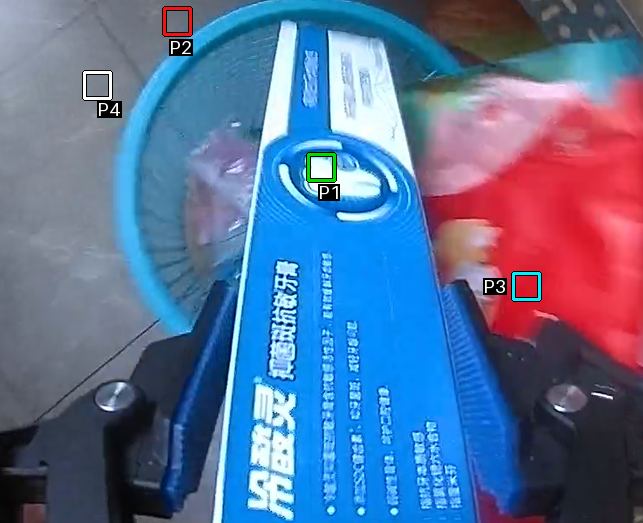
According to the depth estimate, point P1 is 139 millimeters from the camera.
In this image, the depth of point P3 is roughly 152 millimeters.
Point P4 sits 462 millimeters from the camera.
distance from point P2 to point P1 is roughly 428 millimeters
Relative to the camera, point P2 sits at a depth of 481 millimeters.
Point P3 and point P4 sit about 452 millimeters from each other.
